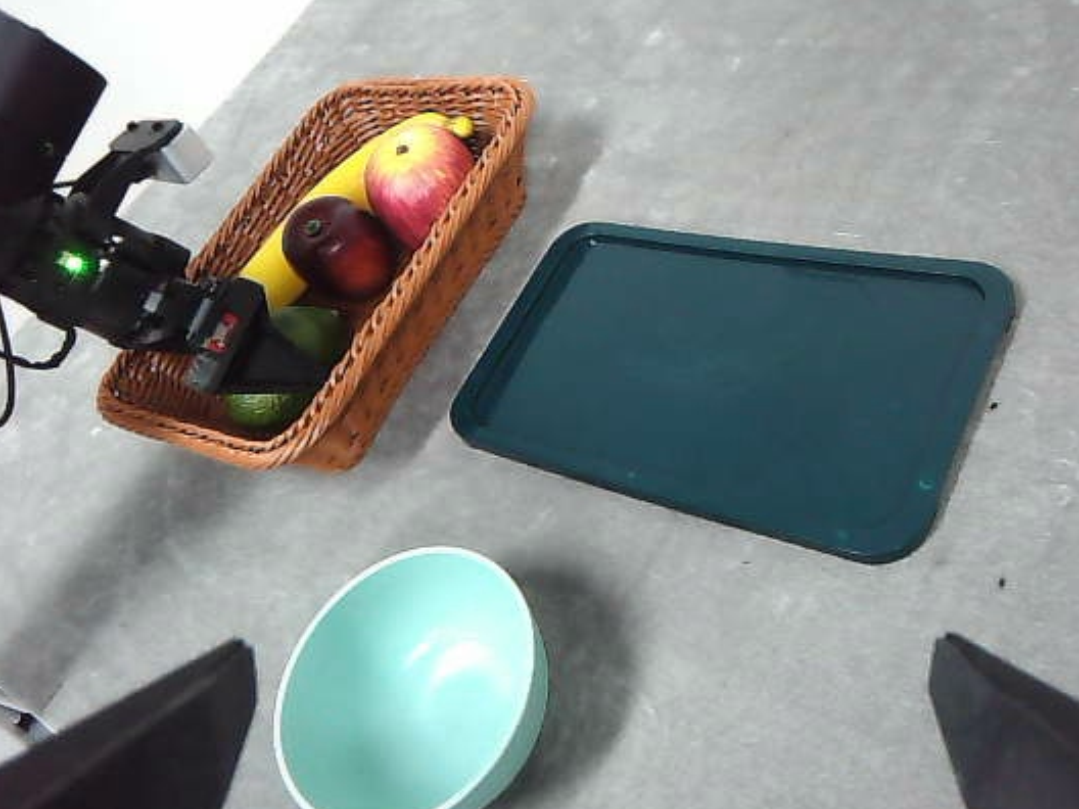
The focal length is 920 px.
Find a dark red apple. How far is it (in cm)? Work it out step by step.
Location: (338, 244)
Opposite edges: (316, 285), (363, 213)
Size in the image = sqrt((363 - 316)**2 + (285 - 213)**2) = 86 px
True size ~ 5.2 cm
Distance from the camera = focal length * true size / size in the image = 920 * 5.2 / 86 = 55.6 cm
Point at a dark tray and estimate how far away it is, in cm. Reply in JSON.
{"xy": [783, 391], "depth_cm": 44.8}
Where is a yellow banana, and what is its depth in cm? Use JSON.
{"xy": [283, 289], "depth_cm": 58.1}
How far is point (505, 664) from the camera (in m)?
0.418
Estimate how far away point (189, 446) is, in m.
0.507
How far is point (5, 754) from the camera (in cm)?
51.2
